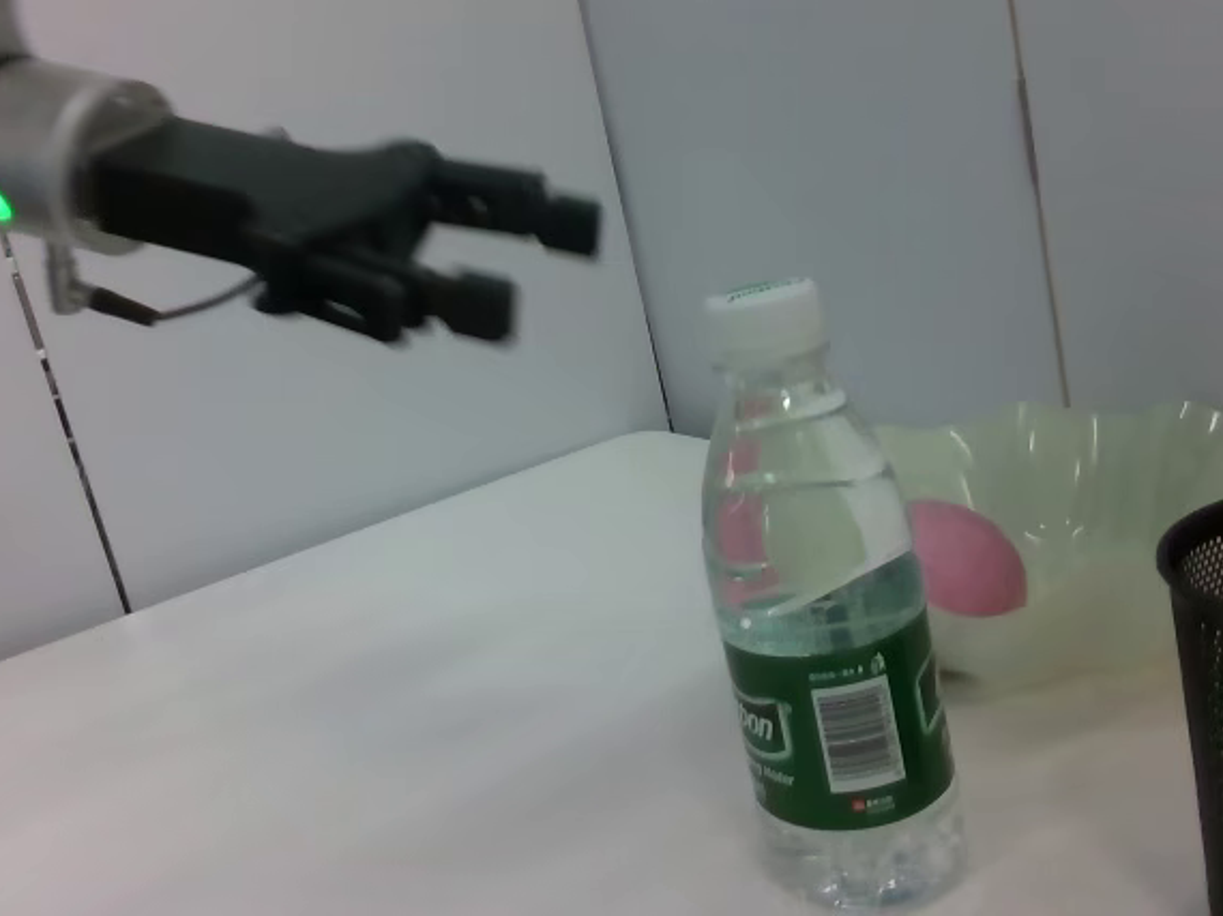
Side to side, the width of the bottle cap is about 0.030 m.
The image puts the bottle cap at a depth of 0.342 m.
